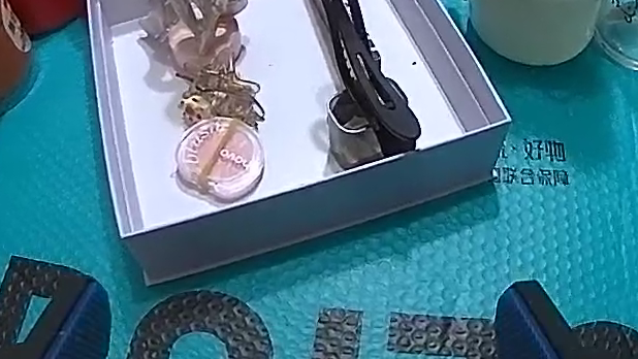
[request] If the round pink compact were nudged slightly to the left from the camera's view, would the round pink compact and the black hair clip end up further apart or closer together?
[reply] further apart
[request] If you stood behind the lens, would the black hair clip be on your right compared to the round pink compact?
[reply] yes
